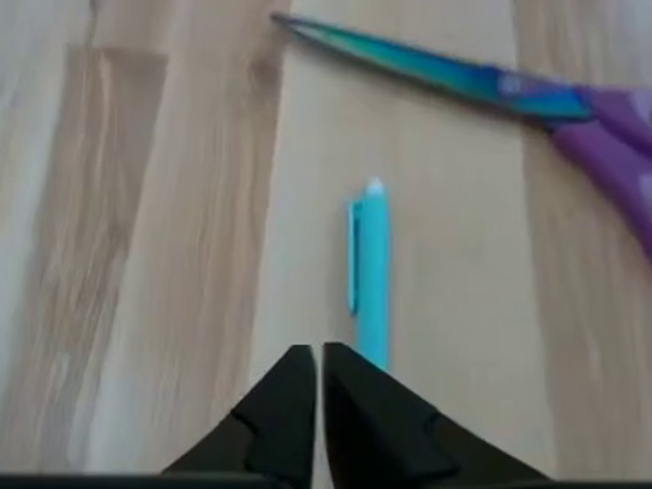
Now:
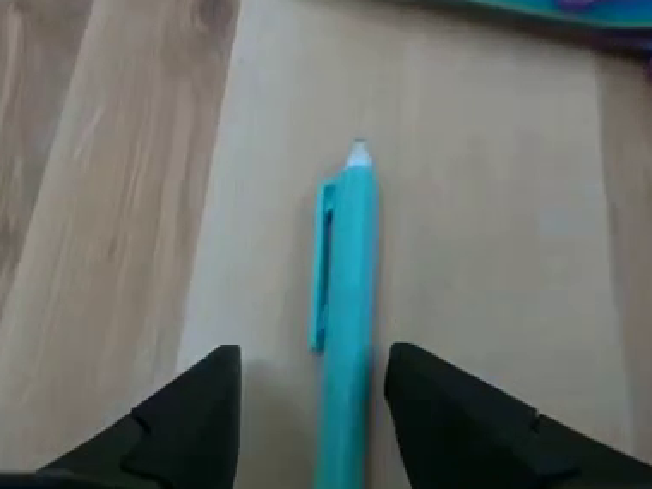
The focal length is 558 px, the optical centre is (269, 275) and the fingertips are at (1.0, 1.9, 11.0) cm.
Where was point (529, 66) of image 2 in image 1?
[480, 132]
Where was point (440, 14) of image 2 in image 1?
[422, 92]
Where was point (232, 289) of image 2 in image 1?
[291, 274]
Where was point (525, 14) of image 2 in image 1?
[478, 100]
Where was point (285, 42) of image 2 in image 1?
[318, 103]
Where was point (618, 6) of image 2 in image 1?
[533, 99]
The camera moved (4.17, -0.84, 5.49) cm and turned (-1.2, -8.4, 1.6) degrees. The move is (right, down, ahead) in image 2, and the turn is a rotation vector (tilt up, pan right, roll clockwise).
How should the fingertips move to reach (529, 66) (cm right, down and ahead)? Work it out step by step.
Same point in image 1: (480, 132)
Lens distortion: small
Corrected for the turn = (480, 132) rotated by (1.2, 8.4, -1.6) degrees = (577, 101)
Disparity in x = 577 - 529 = 48 px
Pixels from centre = 577 - 269 = 308 px
Depth = (focal length * move right - pixels from centre * move ahead) / disparity = (558 * 4.17 - 308 * 5.49) / 48 = (2326.86 - 1690.92) / 48 = 635.94 / 48 = 13.2 cm
Right of the camera = (x - centre x) * depth / focal length = (529 - 269) * 13.2 / 558 = 6.2 cm
Down from the camera = (y - centre y) * depth / focal length = (66 - 275) * 13.2 / 558 = -4.9 cm
Offset = (right, down, depth) - fingertips = (6.2, -4.9, 13.2) - (1.0, 1.9, 11.0) = (5.2, -6.8, 2.2) cm
Between the fingers? no
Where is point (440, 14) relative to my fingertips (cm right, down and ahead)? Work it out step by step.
Same point in image 1: (422, 92)
Lens distortion: small
Corrected for the turn = (422, 92) rotated by (1.2, 8.4, -1.6) degrees = (510, 63)
Disparity in x = 510 - 440 = 70 px
Pixels from centre = 510 - 269 = 241 px
Depth = (focal length * move right - pixels from centre * move ahead) / disparity = (558 * 4.17 - 241 * 5.49) / 70 = (2326.86 - 1323.09) / 70 = 1003.77 / 70 = 14.3 cm
Right of the camera = (x - centre x) * depth / focal length = (440 - 269) * 14.3 / 558 = 4.4 cm
Down from the camera = (y - centre y) * depth / focal length = (14 - 275) * 14.3 / 558 = -6.7 cm
Offset = (right, down, depth) - fingertips = (4.4, -6.7, 14.3) - (1.0, 1.9, 11.0) = (3.4, -8.6, 3.3) cm
Between the fingers? no
